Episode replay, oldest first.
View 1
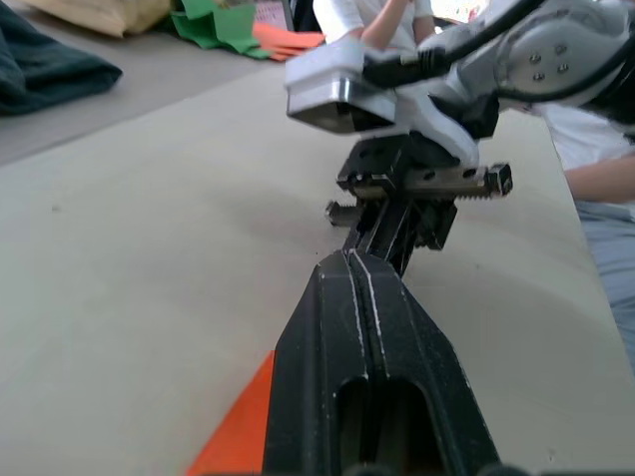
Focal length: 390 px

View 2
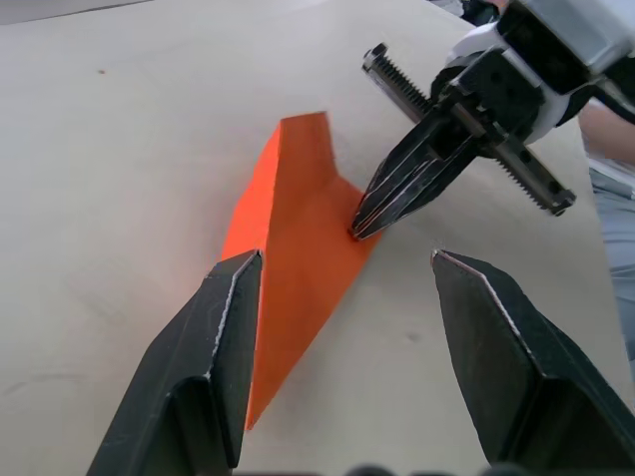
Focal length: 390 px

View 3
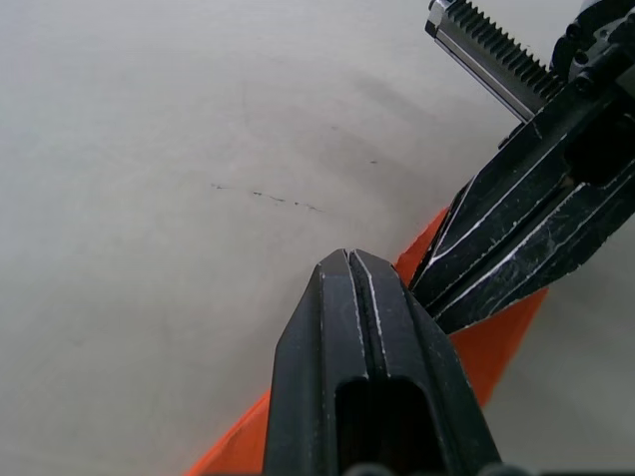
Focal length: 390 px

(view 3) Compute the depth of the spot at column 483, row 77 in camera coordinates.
Roughly 119 mm from the viewpoint.
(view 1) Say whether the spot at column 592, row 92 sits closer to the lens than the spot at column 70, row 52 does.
yes
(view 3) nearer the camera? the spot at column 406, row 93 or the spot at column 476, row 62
The spot at column 476, row 62 is closest.
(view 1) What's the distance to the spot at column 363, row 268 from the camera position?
The camera is 78 mm from the spot at column 363, row 268.
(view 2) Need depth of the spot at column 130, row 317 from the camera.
It's about 147 mm away.
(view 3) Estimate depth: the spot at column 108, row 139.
I'd say 122 mm.
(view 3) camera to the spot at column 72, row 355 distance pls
About 85 mm from the camera.
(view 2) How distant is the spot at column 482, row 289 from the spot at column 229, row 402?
50 mm or so.
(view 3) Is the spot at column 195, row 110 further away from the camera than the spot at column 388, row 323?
yes
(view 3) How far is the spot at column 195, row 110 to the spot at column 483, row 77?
Around 95 mm, point to point.
